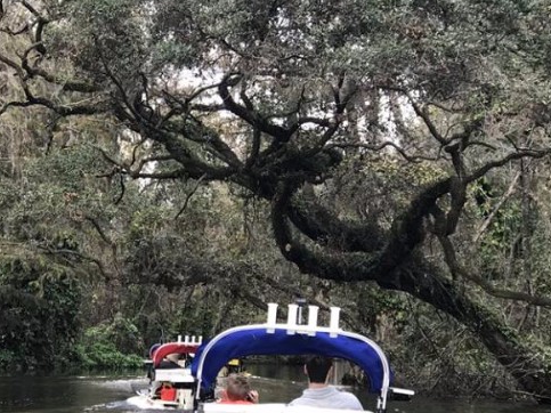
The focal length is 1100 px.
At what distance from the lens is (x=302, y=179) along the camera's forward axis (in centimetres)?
2276

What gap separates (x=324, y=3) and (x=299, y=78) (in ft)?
4.45

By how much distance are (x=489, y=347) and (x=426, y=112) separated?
7597 mm

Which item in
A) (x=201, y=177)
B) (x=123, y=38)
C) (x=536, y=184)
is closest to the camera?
(x=123, y=38)

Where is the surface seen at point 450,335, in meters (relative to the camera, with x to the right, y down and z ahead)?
(4.50, 3.34, 28.94)

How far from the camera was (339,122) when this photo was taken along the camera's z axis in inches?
790

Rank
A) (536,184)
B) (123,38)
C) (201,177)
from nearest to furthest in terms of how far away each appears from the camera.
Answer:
(123,38)
(201,177)
(536,184)

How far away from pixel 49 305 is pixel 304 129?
19.7m

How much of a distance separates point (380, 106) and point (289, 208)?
3.73 meters

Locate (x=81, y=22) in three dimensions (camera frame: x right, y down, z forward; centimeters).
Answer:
(-343, -326, 1928)

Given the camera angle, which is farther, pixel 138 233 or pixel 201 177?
pixel 138 233

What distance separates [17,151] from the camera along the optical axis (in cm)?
3406

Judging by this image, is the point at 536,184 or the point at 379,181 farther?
the point at 536,184

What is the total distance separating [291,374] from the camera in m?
45.2

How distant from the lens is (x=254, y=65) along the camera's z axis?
18775 millimetres

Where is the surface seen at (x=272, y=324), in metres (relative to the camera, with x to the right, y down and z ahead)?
(-0.03, 1.07, 10.02)

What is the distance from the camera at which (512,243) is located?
28.9 meters

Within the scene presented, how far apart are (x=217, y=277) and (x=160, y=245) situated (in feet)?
5.92

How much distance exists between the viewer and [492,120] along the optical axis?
19845 millimetres

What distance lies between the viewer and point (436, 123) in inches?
1162

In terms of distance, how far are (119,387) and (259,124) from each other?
41.4ft

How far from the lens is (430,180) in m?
25.6

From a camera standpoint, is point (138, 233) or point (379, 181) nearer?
point (379, 181)
